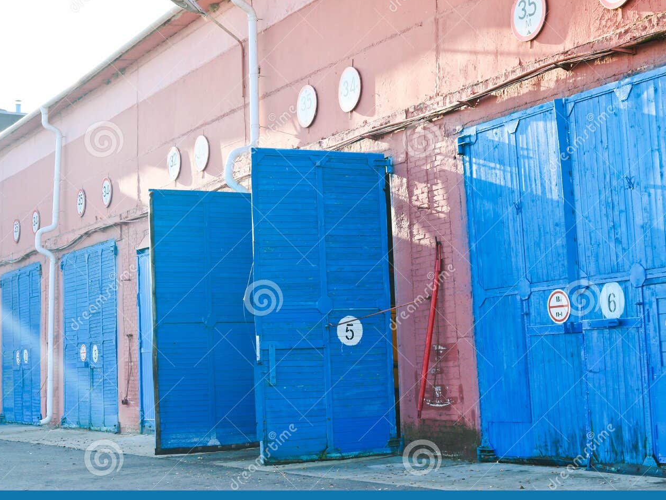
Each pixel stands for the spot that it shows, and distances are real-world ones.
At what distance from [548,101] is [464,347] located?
8.98ft

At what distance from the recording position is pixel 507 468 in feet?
30.8

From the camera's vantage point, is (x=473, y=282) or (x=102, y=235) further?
(x=102, y=235)

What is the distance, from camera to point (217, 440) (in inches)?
487

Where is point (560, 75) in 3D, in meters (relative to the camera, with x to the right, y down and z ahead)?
(2.15, -1.66, 9.16)

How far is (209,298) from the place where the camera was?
12.5 metres

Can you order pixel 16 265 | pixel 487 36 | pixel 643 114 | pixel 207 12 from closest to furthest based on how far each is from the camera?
pixel 643 114, pixel 487 36, pixel 207 12, pixel 16 265

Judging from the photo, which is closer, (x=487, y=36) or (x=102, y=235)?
(x=487, y=36)

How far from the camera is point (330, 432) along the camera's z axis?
10.7m

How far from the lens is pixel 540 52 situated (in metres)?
9.39

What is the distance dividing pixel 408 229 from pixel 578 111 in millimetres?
2822

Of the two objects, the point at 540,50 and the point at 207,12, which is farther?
the point at 207,12

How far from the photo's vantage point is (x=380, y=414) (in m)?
11.1

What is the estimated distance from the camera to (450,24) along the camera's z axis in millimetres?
10473

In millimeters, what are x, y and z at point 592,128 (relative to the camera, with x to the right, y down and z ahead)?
(2353, -1105, 8784)

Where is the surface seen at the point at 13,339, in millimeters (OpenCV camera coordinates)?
(-7714, 2156, 23596)

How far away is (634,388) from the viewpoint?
833 centimetres

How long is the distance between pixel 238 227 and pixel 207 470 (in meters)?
3.45

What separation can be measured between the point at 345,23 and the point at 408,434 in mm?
5062

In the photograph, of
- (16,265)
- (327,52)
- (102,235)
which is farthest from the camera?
(16,265)

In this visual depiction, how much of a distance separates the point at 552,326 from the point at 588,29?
277 cm

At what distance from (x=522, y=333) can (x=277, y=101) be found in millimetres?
5471

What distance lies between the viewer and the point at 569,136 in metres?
9.04
